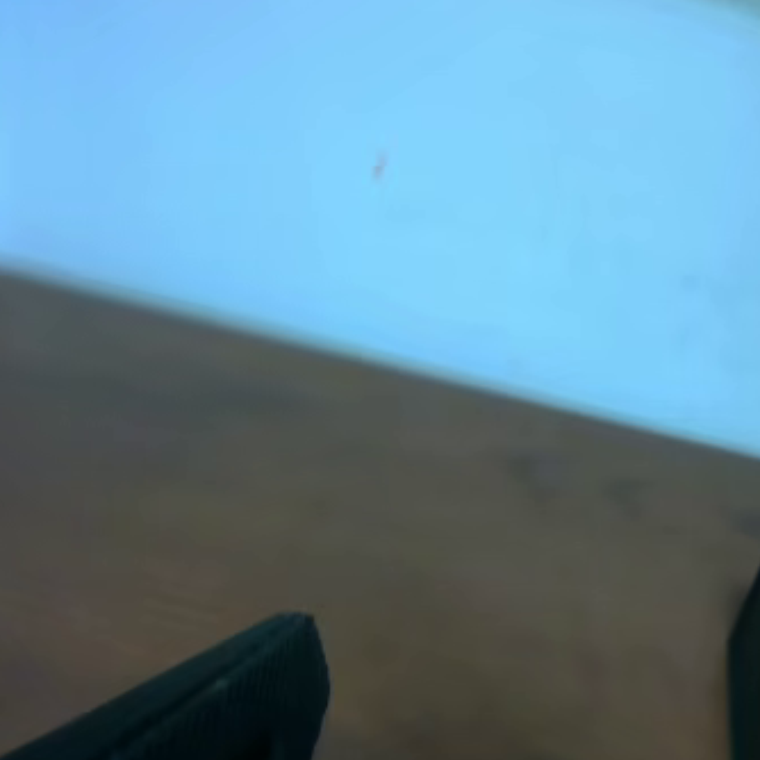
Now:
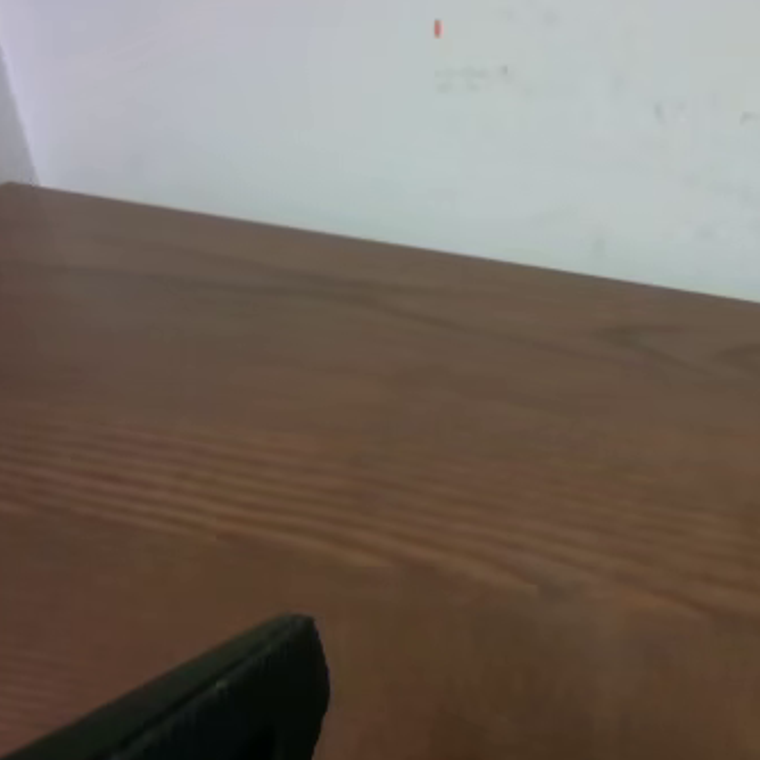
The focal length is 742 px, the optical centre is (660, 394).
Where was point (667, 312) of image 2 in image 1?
[566, 441]
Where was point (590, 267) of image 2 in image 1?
[505, 384]
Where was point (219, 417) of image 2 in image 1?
[141, 547]
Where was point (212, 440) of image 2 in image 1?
[133, 572]
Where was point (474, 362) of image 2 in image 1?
[380, 493]
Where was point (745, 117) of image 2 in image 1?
[649, 276]
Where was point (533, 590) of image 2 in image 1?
[396, 737]
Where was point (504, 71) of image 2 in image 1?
[438, 215]
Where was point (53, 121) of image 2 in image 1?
[10, 207]
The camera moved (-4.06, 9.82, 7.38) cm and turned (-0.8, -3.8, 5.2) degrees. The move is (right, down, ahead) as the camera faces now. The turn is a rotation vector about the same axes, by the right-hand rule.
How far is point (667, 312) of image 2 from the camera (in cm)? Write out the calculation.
Match in image 1: (566, 441)
Lens distortion: small
Corrected for the turn = (566, 441) rotated by (0.8, 3.8, -5.2) degrees = (620, 436)
Parallax in y = 436 - 312 = 124 px
Pixels from centre = 436 - 394 = 42 px
Depth = (focal length * move down - pixels from centre * move ahead) / parallax = (742 * 9.82 - 42 * 7.38) / 124 = (7286.44 - 309.96) / 124 = 6976.48 / 124 = 56.3 cm
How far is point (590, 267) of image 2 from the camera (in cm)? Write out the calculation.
Match in image 1: (505, 384)
Lens distortion: small
Corrected for the turn = (505, 384) rotated by (0.8, 3.8, -5.2) degrees = (555, 386)
Parallax in y = 386 - 267 = 119 px
Pixels from centre = 386 - 394 = -8 px
Depth = (focal length * move down - pixels from centre * move ahead) / parallax = (742 * 9.82 - (-8) * 7.38) / 119 = (7286.44 - (-59.04)) / 119 = 7345.48 / 119 = 61.7 cm
